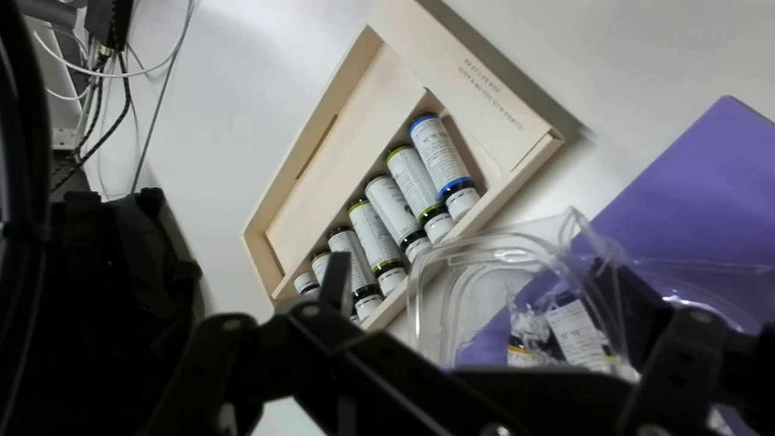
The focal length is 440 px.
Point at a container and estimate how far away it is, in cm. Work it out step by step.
Location: (410, 174)
Edges: (406, 200), (433, 185)
Apparent span = √((433 - 406)² + (200 - 185)²) = 31 px
True span ≈ 2.1 cm
Depth = focal length · true span / apparent span = 440 · 2.1 / 31 = 29.8 cm
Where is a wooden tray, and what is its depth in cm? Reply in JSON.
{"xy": [421, 79], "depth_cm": 30.4}
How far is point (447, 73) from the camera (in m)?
0.29
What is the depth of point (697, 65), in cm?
22.2
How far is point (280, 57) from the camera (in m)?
0.47
